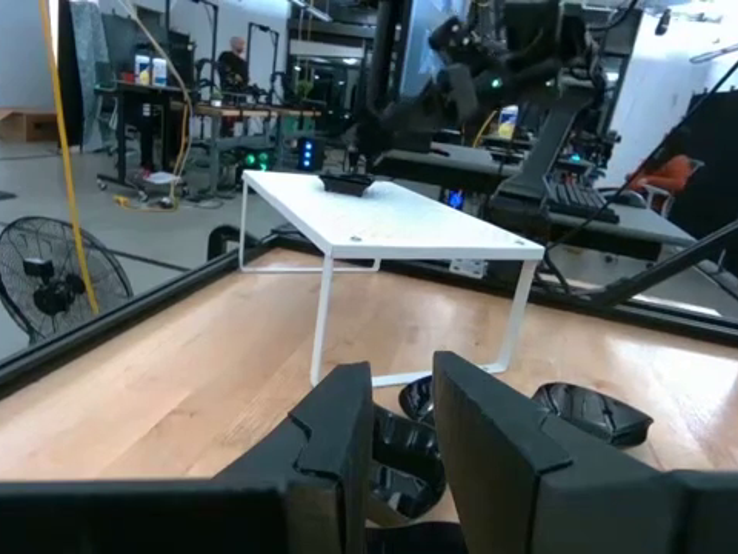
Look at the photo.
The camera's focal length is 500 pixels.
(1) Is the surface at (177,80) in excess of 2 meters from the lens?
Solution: Yes
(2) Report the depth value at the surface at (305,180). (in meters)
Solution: 0.635 meters
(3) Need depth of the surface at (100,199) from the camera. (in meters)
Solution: 3.883 meters
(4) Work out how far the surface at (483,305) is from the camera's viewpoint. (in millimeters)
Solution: 701 millimeters
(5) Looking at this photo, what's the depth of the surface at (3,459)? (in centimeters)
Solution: 30.3 centimeters
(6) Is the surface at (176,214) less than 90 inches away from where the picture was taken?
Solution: No
